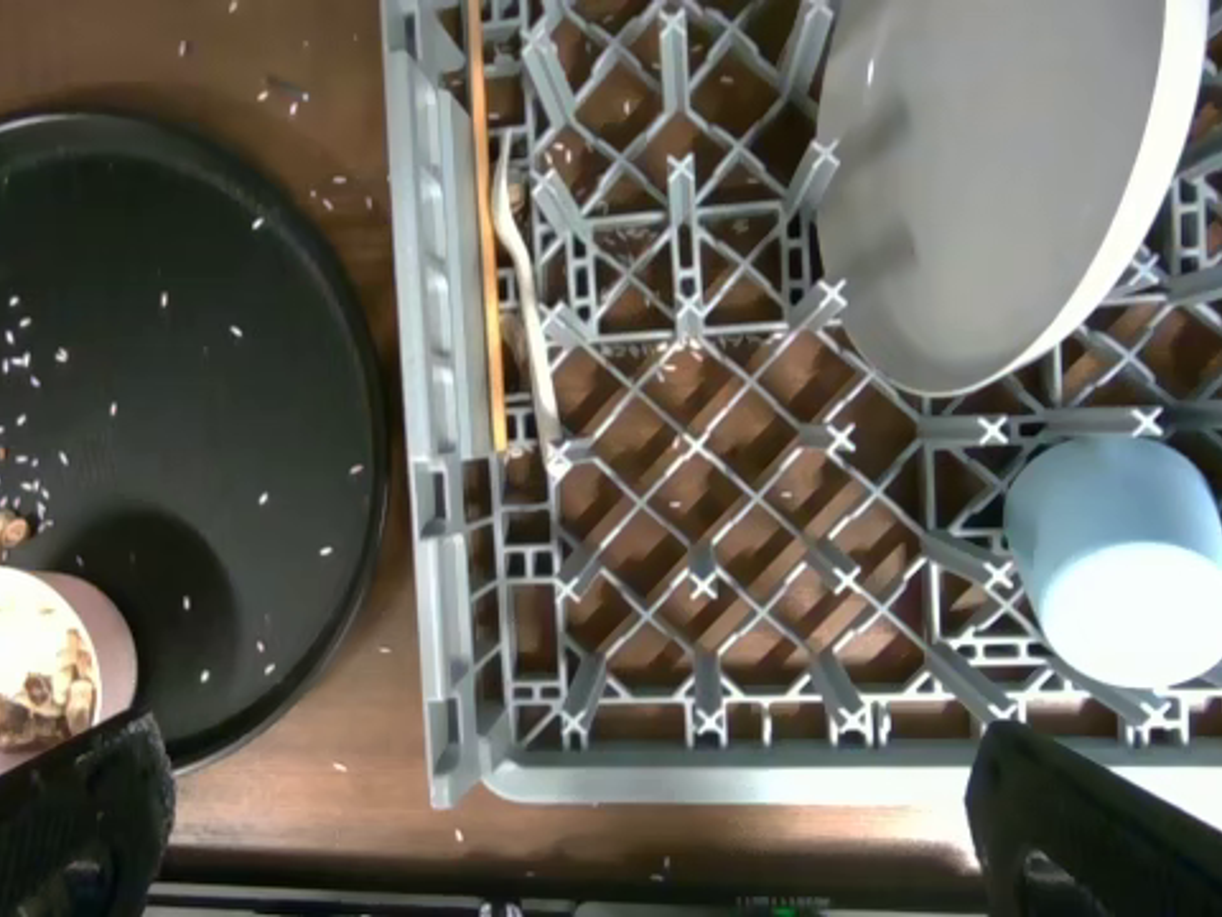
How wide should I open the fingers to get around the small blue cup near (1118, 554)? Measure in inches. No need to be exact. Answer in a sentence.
The small blue cup near (1118, 554) has a width of 3 in.

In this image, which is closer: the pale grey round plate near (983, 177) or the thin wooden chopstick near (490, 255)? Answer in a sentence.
Between the thin wooden chopstick near (490, 255) and the pale grey round plate near (983, 177), the nearer to the camera turns out to be the pale grey round plate.

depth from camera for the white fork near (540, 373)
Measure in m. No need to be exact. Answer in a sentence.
The white fork near (540, 373) has a depth from the camera of 0.40 m.

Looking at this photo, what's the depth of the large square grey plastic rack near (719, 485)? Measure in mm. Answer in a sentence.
The large square grey plastic rack near (719, 485) appears at a camera distance of 404 mm.

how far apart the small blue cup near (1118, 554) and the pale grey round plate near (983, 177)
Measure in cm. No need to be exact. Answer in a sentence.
In the real scene, the small blue cup near (1118, 554) and the pale grey round plate near (983, 177) are separated by 14 cm, point to point.

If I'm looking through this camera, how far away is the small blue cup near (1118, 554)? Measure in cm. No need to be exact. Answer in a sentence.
The small blue cup near (1118, 554) is at a depth of 28 cm.

